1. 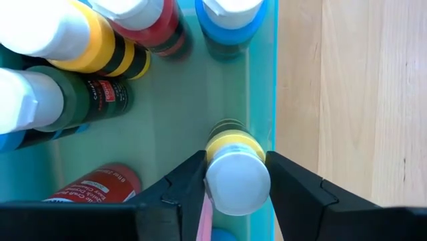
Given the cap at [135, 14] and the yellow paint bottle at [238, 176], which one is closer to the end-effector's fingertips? The yellow paint bottle.
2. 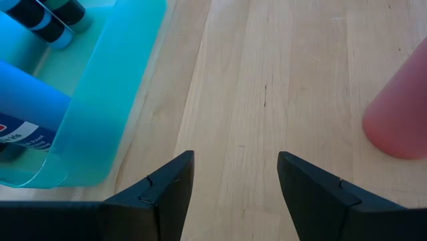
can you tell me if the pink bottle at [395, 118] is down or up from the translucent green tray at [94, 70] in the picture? Down.
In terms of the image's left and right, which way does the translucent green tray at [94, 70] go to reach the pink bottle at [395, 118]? Right.
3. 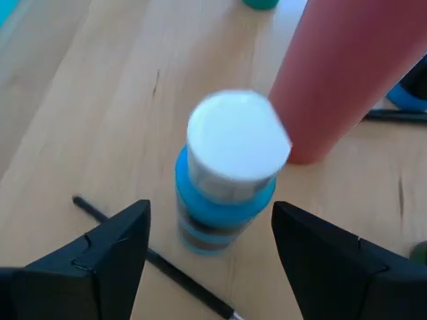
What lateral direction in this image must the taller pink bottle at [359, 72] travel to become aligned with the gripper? Left.
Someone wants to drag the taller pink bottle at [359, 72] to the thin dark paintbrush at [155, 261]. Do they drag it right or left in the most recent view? Left.
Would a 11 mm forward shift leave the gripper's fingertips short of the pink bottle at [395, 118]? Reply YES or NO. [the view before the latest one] YES.
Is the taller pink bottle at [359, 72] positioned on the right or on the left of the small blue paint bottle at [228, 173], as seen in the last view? Right.
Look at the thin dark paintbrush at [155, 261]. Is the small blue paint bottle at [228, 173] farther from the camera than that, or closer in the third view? Closer.
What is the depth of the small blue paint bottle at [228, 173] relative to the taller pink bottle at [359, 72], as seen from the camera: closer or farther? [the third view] Closer.
